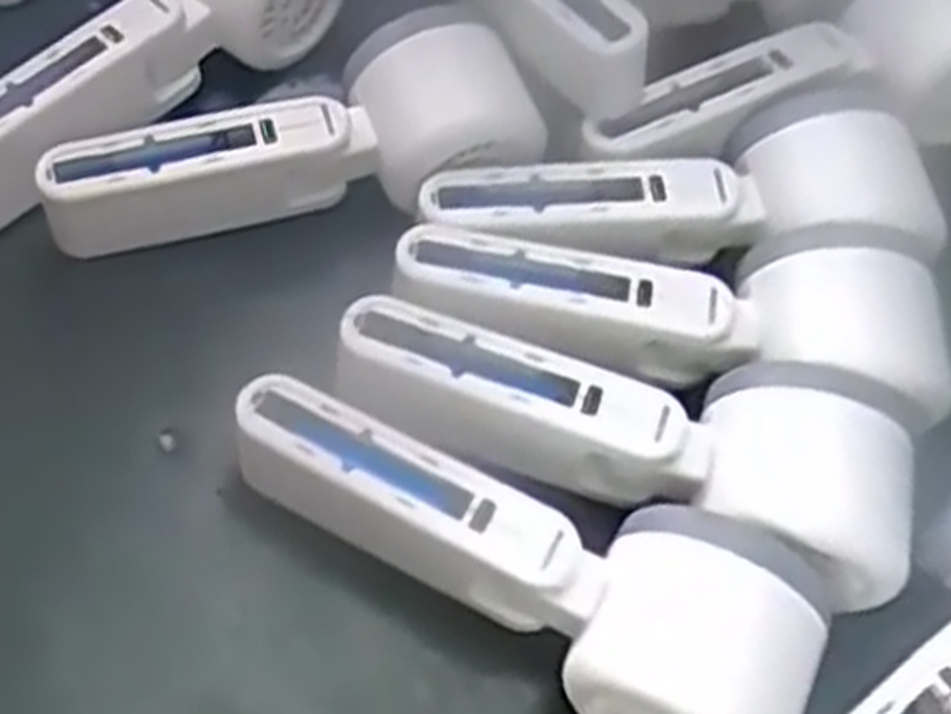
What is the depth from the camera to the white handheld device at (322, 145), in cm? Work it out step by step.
Edges: (58, 245), (518, 71)
Real span across the view ~ 16.2 cm
Span in the image = sqrt((518 - 58)**2 + (245 - 71)**2) = 492 px
Focal length ~ 1300 px
Distance = focal length * real span / span in the image = 1300 * 16.2 / 492 = 42.8 cm
